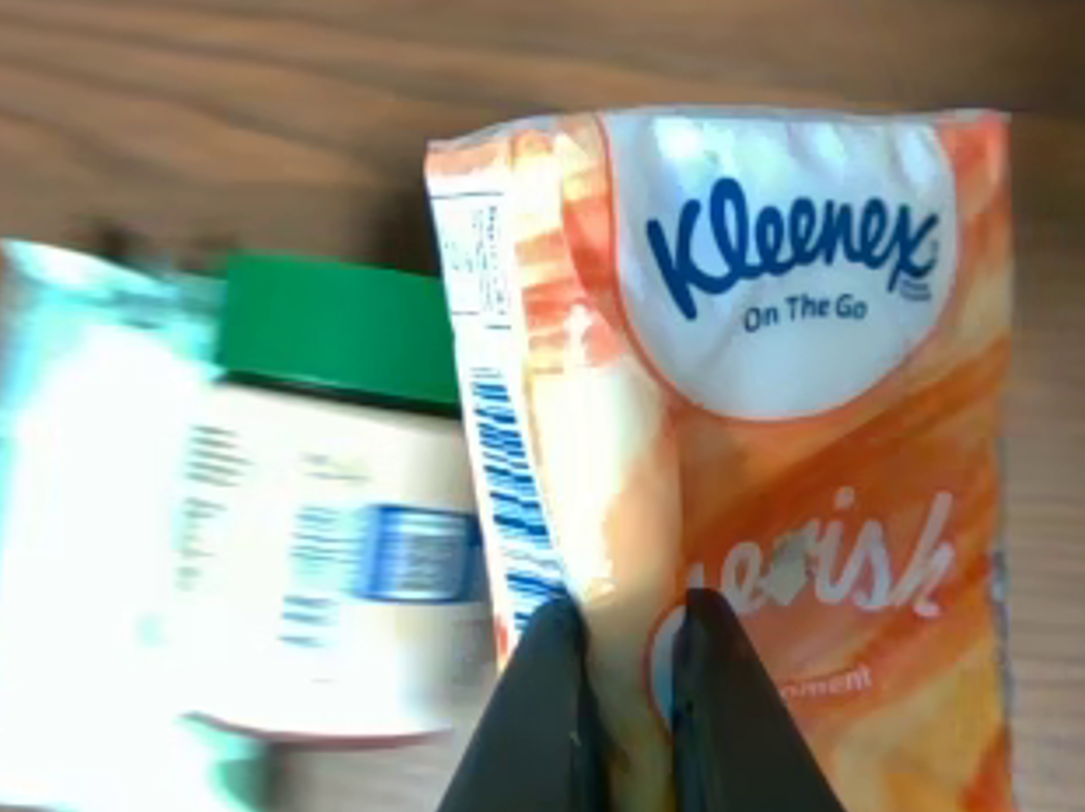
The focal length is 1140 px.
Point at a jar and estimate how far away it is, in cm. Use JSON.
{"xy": [327, 621], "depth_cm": 19.3}
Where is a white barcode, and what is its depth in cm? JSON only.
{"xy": [505, 470], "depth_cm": 9.5}
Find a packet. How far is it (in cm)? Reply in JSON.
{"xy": [726, 267], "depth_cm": 9.3}
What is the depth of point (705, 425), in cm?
9.3
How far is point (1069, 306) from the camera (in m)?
0.226
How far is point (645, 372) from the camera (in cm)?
8.9
